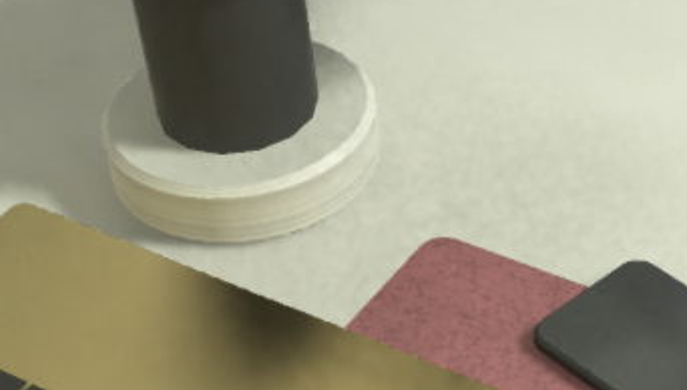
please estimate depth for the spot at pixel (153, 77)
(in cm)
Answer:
Depth: 78.1 cm.
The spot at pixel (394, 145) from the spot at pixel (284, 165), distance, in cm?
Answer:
8.3 cm
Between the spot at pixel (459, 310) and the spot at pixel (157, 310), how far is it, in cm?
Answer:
~13.5 cm
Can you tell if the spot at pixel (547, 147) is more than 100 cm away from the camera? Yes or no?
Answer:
no
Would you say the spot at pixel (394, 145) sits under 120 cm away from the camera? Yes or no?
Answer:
yes
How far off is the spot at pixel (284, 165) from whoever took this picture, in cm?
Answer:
Looks like 77.5 cm.
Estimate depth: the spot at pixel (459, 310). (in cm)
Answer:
73.6 cm from the camera.
